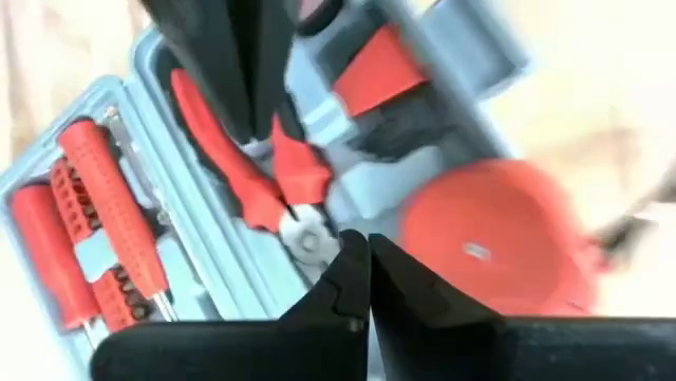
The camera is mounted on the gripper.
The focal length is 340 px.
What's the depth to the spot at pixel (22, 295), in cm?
Looks like 23.4 cm.

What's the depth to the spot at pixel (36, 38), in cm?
Looks like 22.2 cm.

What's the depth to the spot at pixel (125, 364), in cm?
Looks like 3.4 cm.

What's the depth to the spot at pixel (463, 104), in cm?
Looks like 12.6 cm.

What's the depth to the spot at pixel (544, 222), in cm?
Looks like 10.3 cm.

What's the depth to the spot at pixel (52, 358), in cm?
Looks like 22.6 cm.

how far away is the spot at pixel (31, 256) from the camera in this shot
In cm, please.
Depth: 18.7 cm.

